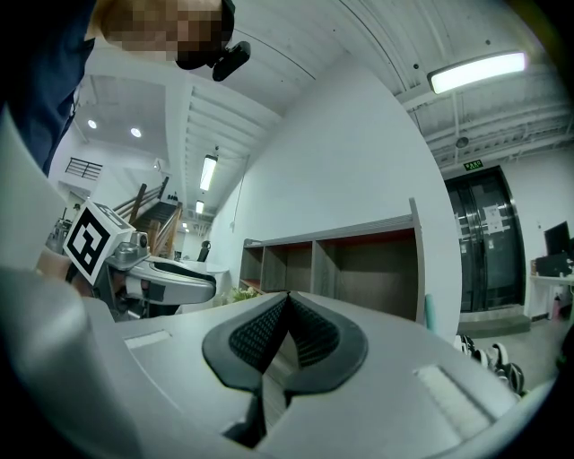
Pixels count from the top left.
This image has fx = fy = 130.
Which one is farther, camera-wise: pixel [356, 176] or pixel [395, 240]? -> pixel [356, 176]
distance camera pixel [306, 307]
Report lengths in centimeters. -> 8.4 cm
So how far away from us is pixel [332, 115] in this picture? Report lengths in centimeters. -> 62.8 cm
